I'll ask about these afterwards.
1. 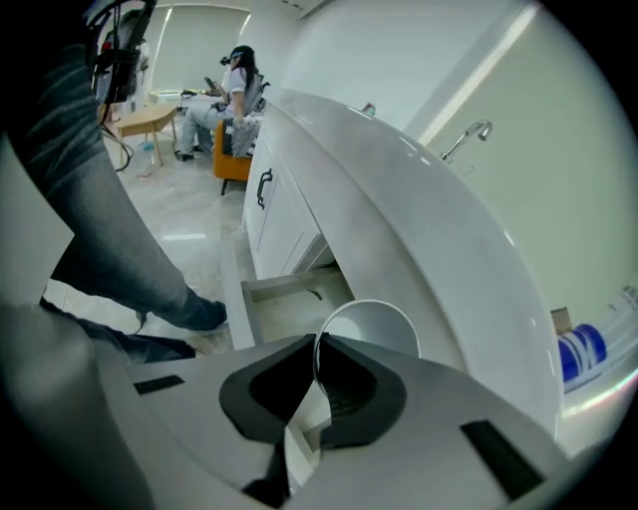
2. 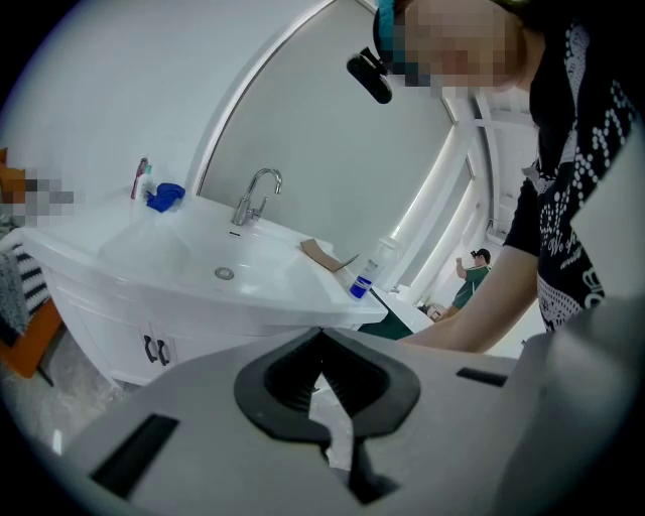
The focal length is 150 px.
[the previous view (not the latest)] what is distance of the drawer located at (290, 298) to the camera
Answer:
The distance from the camera to the drawer located at (290, 298) is 0.272 m.
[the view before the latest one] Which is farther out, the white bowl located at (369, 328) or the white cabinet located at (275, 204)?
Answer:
Comparing the white cabinet located at (275, 204) and the white bowl located at (369, 328), the more distant object is the white cabinet.
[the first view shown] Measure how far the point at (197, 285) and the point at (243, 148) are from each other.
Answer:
Measured in 3D, the distance from the point at (197, 285) to the point at (243, 148) is 0.838 m.
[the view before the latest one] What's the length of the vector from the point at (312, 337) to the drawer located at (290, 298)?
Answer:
Measured point to point, the point at (312, 337) and the drawer located at (290, 298) are 0.181 m apart.
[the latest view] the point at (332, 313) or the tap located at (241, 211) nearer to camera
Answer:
Depth-wise, of the point at (332, 313) and the tap located at (241, 211), the nearer is the point at (332, 313).
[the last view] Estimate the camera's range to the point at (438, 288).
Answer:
In camera coordinates, the point at (438, 288) has a depth of 2.626 m.
